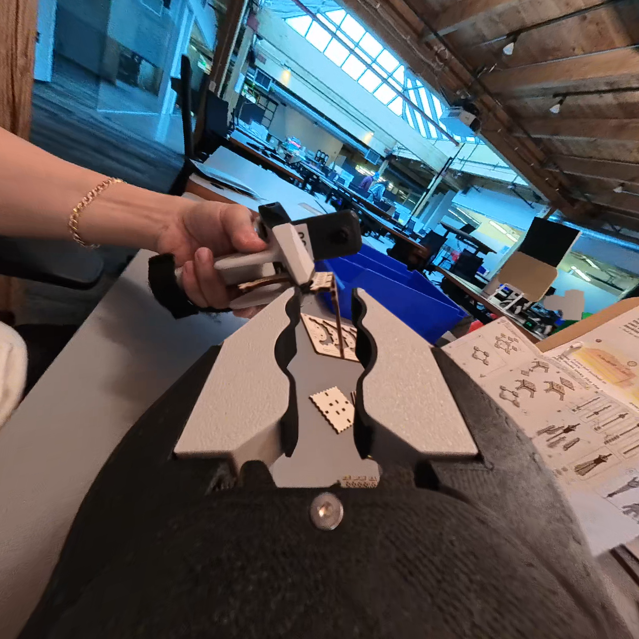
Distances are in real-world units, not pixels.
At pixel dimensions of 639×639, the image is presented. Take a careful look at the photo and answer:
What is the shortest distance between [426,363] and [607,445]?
1.385 feet

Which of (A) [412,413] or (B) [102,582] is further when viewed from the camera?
(A) [412,413]

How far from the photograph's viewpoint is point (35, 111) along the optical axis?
2.83 m

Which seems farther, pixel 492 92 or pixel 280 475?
pixel 492 92

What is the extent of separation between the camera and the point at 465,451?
6.3cm

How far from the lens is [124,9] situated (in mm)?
3852

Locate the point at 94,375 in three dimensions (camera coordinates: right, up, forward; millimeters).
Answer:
(-159, -39, 204)

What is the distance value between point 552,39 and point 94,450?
5485 millimetres

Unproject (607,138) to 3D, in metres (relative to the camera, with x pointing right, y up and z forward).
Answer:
(4.093, 2.571, 3.855)

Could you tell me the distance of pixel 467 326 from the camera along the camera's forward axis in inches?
49.05

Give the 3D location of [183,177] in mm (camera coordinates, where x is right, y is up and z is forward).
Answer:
(-581, 612, 1216)

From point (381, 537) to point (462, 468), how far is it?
25mm

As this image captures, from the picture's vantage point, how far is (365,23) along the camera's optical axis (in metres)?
3.99

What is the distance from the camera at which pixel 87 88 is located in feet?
13.34

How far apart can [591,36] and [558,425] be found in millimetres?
4975

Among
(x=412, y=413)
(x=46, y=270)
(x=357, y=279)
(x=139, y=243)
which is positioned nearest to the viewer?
(x=412, y=413)

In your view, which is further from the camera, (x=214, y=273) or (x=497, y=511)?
(x=214, y=273)

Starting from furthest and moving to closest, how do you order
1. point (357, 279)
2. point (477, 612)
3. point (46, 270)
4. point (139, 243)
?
point (357, 279)
point (46, 270)
point (139, 243)
point (477, 612)

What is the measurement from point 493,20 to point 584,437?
5362 millimetres

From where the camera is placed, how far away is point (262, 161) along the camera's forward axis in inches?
111.12

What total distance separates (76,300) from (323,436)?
4.186 feet

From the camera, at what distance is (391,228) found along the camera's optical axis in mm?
3520

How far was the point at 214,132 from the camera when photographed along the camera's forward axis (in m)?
2.79
